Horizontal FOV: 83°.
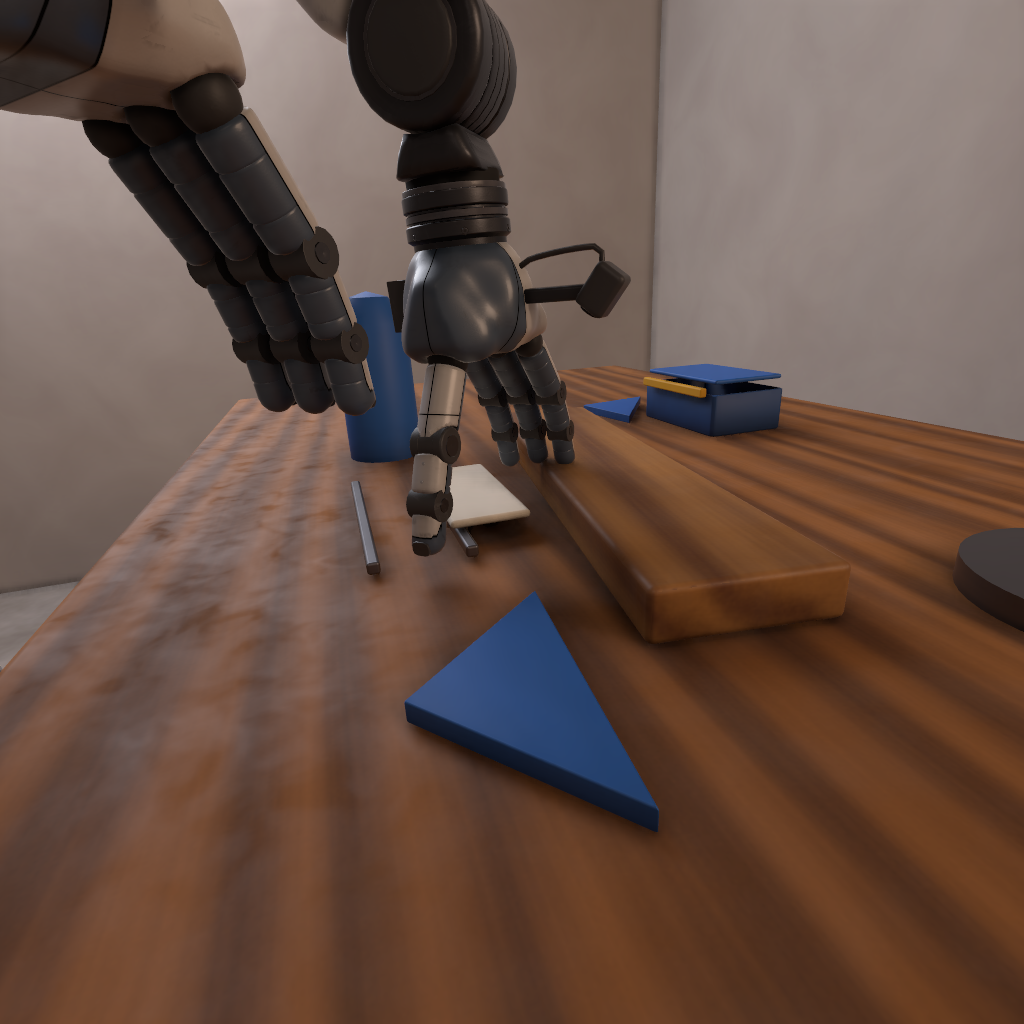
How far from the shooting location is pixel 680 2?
6.853 feet

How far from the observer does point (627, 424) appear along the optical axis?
70.3 cm

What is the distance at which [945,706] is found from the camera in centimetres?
21.4

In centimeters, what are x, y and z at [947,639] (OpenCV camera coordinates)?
(19.3, 5.6, 25.4)

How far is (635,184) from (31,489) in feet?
8.524

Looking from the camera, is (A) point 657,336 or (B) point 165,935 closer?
(B) point 165,935

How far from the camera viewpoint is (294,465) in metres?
0.598

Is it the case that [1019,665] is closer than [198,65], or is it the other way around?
[198,65]

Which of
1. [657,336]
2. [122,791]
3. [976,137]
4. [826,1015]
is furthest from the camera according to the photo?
[657,336]

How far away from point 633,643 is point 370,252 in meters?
2.234

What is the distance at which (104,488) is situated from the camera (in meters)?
2.132

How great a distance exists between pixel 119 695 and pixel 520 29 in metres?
2.590

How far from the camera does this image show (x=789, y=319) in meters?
1.829

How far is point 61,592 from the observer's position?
6.959 feet

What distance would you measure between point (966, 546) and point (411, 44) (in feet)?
1.228

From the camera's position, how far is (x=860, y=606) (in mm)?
283

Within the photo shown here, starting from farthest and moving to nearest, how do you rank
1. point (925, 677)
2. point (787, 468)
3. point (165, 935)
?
point (787, 468) > point (925, 677) > point (165, 935)

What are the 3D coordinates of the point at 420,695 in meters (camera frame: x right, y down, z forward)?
(-0.035, 0.071, 0.220)

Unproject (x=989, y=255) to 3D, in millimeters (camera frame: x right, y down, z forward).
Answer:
(1054, -566, 1264)

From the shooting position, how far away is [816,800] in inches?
7.01

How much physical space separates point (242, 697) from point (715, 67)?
8.194 feet

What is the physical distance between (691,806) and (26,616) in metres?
2.488

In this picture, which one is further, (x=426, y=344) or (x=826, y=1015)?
(x=426, y=344)
